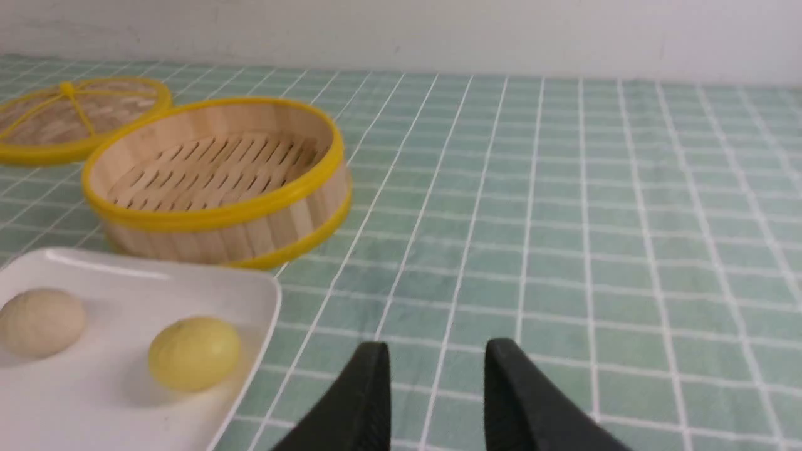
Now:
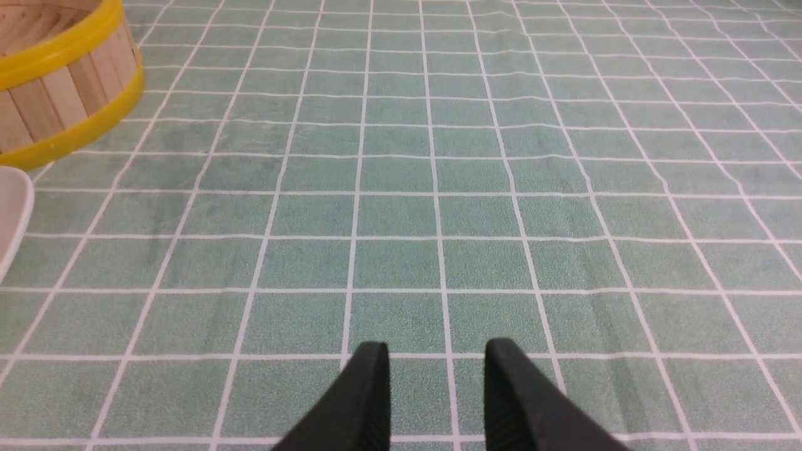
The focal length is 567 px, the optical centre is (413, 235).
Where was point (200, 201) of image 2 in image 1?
[394, 307]
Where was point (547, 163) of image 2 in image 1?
[700, 302]
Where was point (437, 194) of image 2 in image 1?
[592, 323]
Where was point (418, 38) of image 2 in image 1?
[578, 167]
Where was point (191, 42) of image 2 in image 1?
[387, 164]
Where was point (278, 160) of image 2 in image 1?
[454, 277]
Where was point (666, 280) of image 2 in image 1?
out of view
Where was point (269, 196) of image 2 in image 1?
[447, 310]
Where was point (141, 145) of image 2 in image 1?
[350, 254]
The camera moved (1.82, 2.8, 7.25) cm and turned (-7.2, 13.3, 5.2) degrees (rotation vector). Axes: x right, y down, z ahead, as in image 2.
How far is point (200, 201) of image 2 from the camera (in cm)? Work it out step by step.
Match in image 1: (394, 307)
Lens distortion: small
Corrected for the turn = (394, 307) rotated by (7.2, -13.3, -5.2) degrees = (263, 244)
Shift in x = 263 - 200 = 63 px
Pixels from centre = 263 - 413 = -150 px
Depth = (focal length · move right - pixels from centre · move ahead) / shift = (567 · 1.82 - (-150) · 7.25) / 63 = (1031.94 - (-1087.5)) / 63 = 2119.44 / 63 = 33.6 cm
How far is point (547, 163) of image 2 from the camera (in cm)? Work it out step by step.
Match in image 1: (700, 302)
Lens distortion: small
Corrected for the turn = (700, 302) rotated by (7.2, -13.3, -5.2) degrees = (550, 209)
Shift in y = 209 - 163 = 46 px
Pixels from centre = 209 - 235 = -26 px
Depth = (focal length · move down - pixels from centre · move ahead) / shift = (567 · 2.8 - (-26) · 7.25) / 46 = (1587.6 - (-188.5)) / 46 = 1776.1 / 46 = 38.6 cm
